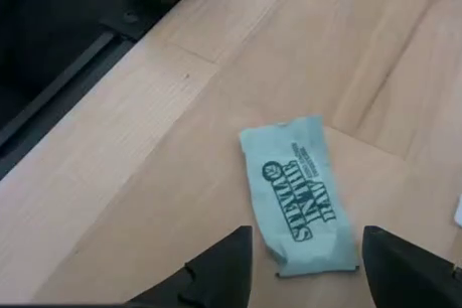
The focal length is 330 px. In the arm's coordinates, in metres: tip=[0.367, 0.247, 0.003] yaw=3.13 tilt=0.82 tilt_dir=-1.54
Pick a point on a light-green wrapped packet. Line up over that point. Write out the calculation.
Light-green wrapped packet: at (295, 196)
Where the gripper would land: (306, 241)
Error right in the image ≈ -0.004 m
Error up in the image ≈ 0.016 m
Image right, in the arm's axes = (cos(yaw), sin(yaw)) = (cos(3.13), sin(3.13)) = (-1.000, 0.012)
Image up, in the arm's axes = (-sin(yaw), cos(yaw)) = (-0.012, -1.000)
Move = error right × image right + error up × image up = -0.004 × (-1.000, 0.012) + 0.016 × (-0.012, -1.000) = (0.004, -0.016) m
New position = tip + move = (0.367, 0.247) + (0.004, -0.016) = (0.371, 0.231) m
Distance to move = √(0.004² + (-0.016)²) = 0.016 m
Lined up before moving (within 0.02 m)? 0.016 < 0.02, so yes
